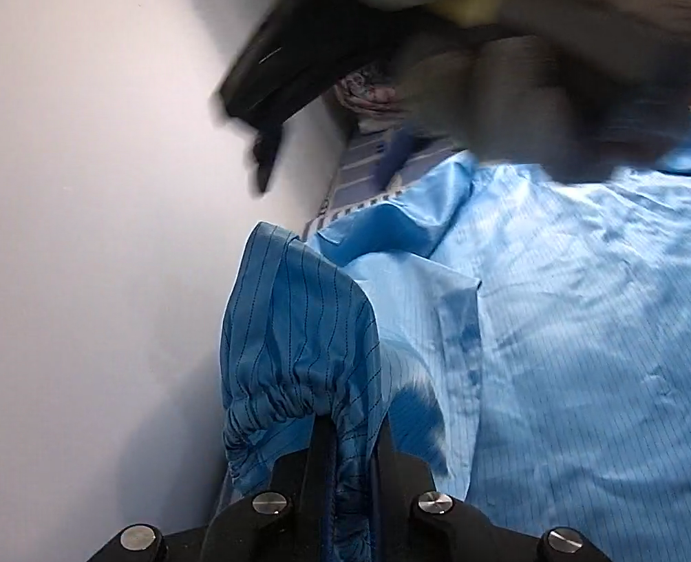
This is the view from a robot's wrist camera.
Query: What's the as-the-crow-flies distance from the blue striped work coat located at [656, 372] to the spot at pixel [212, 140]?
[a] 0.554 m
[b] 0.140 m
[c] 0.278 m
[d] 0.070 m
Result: a
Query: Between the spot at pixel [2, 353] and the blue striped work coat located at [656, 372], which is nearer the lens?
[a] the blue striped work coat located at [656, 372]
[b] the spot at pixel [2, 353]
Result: b
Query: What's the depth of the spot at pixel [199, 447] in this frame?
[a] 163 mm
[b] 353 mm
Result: b
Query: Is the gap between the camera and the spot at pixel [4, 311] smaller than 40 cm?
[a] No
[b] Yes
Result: b
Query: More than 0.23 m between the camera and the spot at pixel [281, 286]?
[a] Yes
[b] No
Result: b
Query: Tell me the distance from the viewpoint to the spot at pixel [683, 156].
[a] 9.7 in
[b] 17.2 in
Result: b
